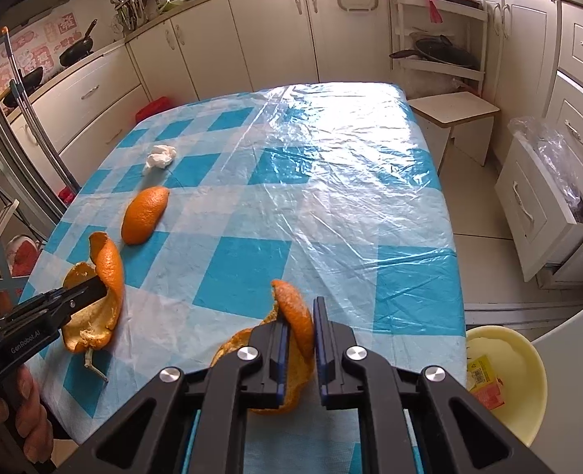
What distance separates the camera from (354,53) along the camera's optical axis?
0.92m

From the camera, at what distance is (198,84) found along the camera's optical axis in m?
1.21

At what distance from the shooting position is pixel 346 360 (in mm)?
70

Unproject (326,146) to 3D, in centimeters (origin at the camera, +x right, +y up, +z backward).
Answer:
(3.3, 8.6, -22.8)

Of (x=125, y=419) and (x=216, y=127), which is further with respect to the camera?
(x=216, y=127)

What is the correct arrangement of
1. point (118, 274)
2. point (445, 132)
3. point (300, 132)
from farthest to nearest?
point (445, 132) > point (300, 132) > point (118, 274)

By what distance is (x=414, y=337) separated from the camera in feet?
0.36

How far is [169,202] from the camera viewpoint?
0.742 ft

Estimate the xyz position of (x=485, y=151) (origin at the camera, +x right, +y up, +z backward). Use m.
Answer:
(0.730, 0.333, -0.704)

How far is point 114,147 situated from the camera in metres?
1.14

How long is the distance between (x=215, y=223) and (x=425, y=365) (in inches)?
6.81

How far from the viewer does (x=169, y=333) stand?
0.14 m

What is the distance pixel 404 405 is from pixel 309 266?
0.10 meters

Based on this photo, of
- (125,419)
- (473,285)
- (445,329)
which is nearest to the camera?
(125,419)

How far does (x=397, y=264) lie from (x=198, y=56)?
1491 mm

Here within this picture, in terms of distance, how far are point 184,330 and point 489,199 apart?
918 mm

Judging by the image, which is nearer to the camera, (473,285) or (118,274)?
(118,274)

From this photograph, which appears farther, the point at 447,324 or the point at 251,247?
the point at 251,247

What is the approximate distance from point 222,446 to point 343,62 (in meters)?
1.32

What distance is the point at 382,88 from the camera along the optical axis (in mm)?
303

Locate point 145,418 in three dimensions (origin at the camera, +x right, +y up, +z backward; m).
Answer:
(-0.041, -0.049, -0.047)

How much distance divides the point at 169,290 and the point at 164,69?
1.58m

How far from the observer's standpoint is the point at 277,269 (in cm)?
15.5
